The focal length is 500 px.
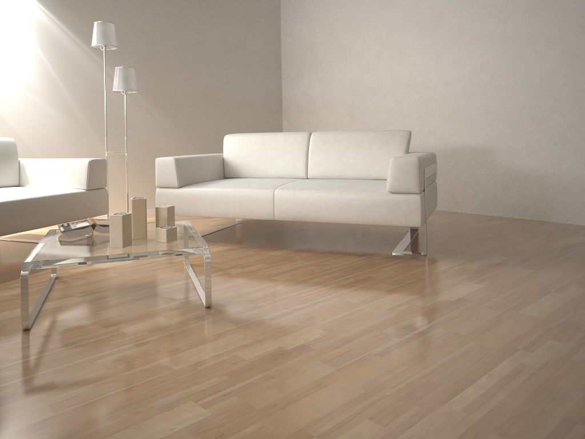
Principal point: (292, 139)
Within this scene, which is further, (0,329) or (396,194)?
(396,194)

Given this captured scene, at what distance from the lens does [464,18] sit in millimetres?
4433

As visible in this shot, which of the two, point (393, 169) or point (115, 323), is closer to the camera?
point (115, 323)

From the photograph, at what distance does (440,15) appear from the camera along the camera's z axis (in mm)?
4603

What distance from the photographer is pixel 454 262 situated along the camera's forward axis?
2740mm

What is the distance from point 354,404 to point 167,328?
0.83 m

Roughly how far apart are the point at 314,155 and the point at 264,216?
2.39 feet

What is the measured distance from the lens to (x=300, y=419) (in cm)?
124

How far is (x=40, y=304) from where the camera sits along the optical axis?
2113 millimetres

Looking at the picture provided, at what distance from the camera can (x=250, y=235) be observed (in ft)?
11.8

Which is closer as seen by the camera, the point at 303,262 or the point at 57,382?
the point at 57,382

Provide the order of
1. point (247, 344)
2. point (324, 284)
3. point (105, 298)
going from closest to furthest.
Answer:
point (247, 344), point (105, 298), point (324, 284)

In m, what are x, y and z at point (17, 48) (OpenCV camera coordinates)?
(-2.28, -0.75, 4.14)

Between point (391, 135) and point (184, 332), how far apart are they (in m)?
2.12

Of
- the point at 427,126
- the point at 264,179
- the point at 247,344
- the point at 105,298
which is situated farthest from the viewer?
the point at 427,126

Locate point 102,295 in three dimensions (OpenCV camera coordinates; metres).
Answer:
(-0.86, 0.70, 2.26)

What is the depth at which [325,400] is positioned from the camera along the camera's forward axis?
1320 mm

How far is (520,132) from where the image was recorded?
13.4 feet

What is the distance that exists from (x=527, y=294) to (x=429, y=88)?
110 inches

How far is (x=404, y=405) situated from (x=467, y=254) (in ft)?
5.80

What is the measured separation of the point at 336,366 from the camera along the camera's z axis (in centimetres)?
152

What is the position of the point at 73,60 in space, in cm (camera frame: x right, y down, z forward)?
(-195, -70, 446)

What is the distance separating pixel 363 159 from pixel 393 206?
73 centimetres
